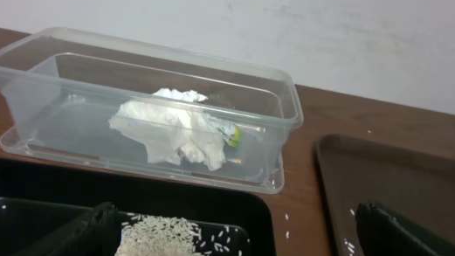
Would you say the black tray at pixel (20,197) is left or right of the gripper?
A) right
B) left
B)
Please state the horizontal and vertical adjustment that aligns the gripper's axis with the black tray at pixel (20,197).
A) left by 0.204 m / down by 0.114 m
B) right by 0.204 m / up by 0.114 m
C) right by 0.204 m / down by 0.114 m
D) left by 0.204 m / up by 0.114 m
A)
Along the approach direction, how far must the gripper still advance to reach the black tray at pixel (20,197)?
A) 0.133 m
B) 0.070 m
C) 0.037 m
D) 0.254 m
A)
